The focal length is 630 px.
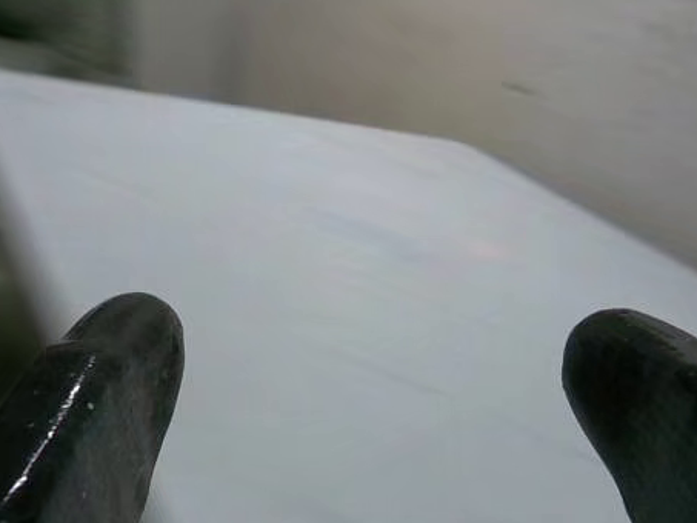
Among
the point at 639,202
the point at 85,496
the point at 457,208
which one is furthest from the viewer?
the point at 639,202

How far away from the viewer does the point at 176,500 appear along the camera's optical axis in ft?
0.76

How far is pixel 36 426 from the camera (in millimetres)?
61

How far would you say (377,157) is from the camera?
843mm

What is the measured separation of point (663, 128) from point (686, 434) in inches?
38.01

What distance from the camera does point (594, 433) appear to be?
0.312 ft

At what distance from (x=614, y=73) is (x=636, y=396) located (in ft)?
3.27

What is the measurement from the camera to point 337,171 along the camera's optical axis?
810 millimetres

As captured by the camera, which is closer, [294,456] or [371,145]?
[294,456]

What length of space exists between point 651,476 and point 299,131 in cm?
82.0

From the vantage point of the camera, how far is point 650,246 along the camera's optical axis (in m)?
0.86

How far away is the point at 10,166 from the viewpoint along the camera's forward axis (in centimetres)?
46.3

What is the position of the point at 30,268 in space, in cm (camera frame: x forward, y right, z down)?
(34.7, -17.9, 0.4)

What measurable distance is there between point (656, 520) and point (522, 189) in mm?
842

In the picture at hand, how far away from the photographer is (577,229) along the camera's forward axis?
0.81 m

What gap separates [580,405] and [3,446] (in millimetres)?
80

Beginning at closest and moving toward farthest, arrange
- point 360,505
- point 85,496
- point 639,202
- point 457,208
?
1. point 85,496
2. point 360,505
3. point 457,208
4. point 639,202

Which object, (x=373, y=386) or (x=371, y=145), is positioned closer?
(x=373, y=386)

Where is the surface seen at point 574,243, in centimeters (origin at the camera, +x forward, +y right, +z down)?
(76.5, 27.5, -2.1)

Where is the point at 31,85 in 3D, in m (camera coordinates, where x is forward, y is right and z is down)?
(0.801, -0.409, -0.227)

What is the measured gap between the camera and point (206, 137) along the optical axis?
815 millimetres

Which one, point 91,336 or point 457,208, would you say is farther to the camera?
point 457,208

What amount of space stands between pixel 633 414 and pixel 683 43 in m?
0.98
